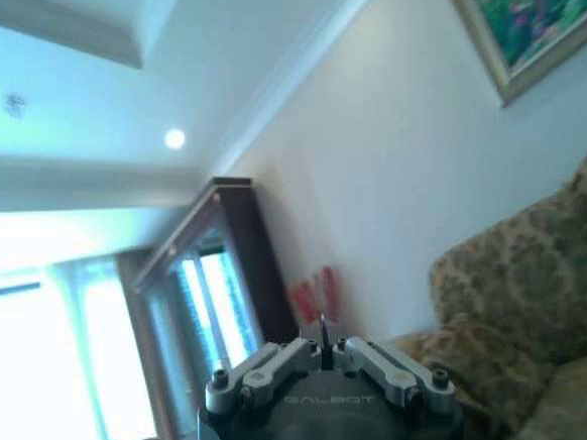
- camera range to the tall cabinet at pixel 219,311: 2.72 m
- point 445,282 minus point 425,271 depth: -0.34 m
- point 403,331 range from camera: 2.11 m
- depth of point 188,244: 2.90 m
